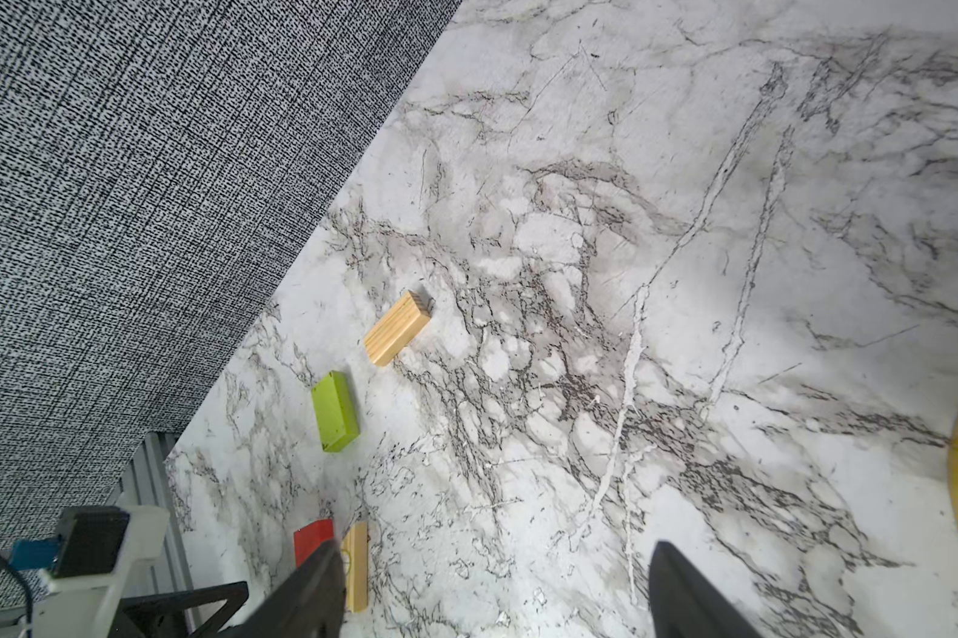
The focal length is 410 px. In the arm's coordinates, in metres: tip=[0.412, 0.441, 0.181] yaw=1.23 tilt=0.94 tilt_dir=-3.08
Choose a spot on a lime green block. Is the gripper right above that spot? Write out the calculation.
Lime green block: pixel (330, 391)
Going straight down, the gripper lands at: (631, 527)
Error right in the picture ≈ -0.243 m
Error up in the picture ≈ 0.099 m
Picture right, in the arm's axes = (cos(yaw), sin(yaw)) = (cos(1.23), sin(1.23)) = (0.334, 0.942)
Picture up, in the arm's axes = (-sin(yaw), cos(yaw)) = (-0.942, 0.334)
Move = error right · picture right + error up · picture up = -0.243 · (0.334, 0.942) + 0.099 · (-0.942, 0.334) = (-0.174, -0.196) m
New position = tip + move = (0.412, 0.441) + (-0.174, -0.196) = (0.238, 0.245) m
Distance to move = √((-0.174)² + (-0.196)²) = 0.262 m
Lined up (within 0.02 m)? 0.262 ≥ 0.02, so no
